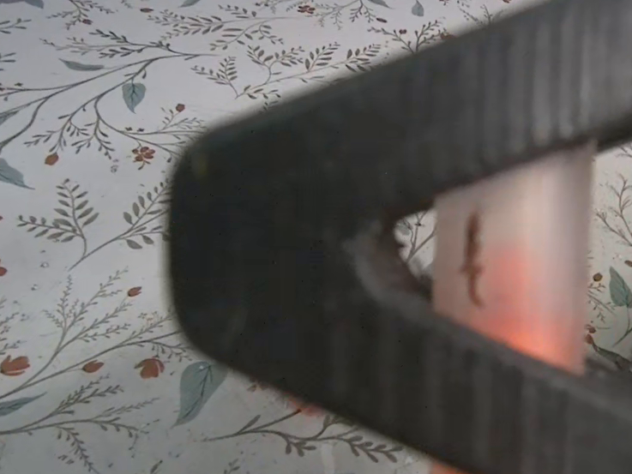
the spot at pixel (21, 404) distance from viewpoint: 11.6 inches.
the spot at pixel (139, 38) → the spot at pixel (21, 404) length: 11.5 inches.
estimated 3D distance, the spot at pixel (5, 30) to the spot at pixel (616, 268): 17.7 inches.
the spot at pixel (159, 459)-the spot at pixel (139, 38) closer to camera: The spot at pixel (159, 459).
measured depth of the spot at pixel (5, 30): 19.5 inches.
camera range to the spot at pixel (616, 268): 13.7 inches.
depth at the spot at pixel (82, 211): 14.9 inches.
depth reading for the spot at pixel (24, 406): 11.6 inches.
